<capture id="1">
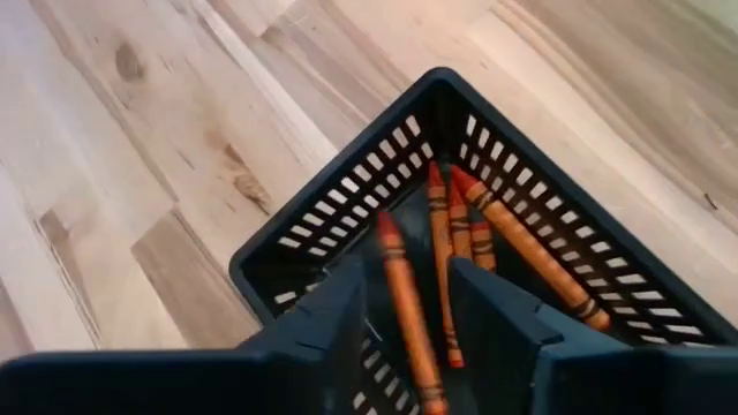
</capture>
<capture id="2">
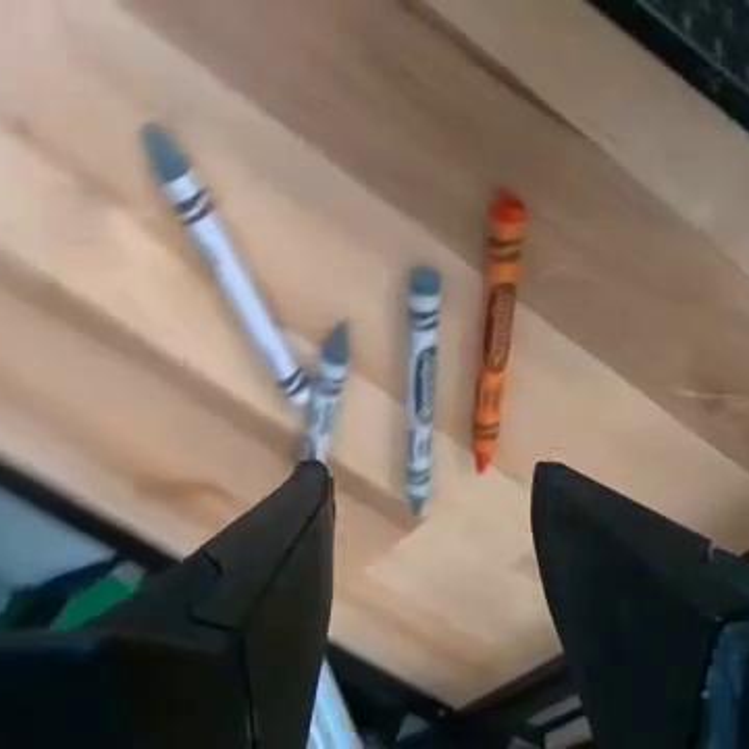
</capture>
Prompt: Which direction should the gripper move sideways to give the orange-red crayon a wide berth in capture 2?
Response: left

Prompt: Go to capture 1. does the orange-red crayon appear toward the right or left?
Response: right

